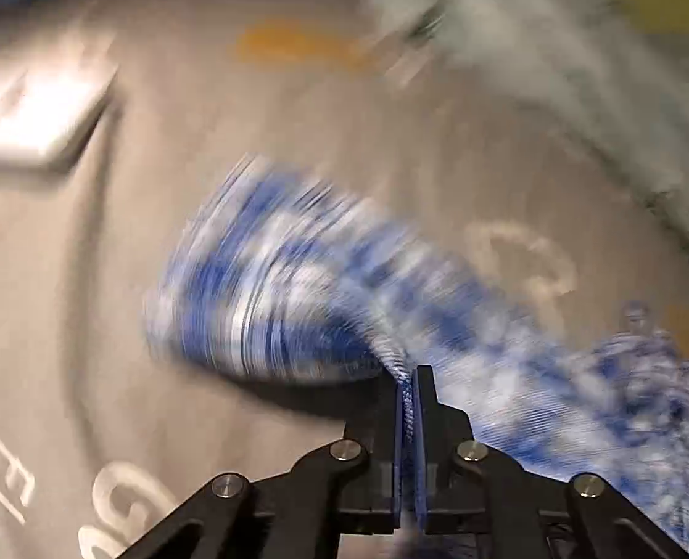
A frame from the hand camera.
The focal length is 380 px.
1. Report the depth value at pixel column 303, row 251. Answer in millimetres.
140 mm
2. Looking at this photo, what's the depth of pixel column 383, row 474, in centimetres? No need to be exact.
7 cm
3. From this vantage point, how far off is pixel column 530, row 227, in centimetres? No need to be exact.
31 cm
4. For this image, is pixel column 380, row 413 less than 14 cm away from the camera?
Yes
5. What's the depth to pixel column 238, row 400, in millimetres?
138 mm
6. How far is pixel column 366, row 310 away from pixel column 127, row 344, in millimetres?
94 mm
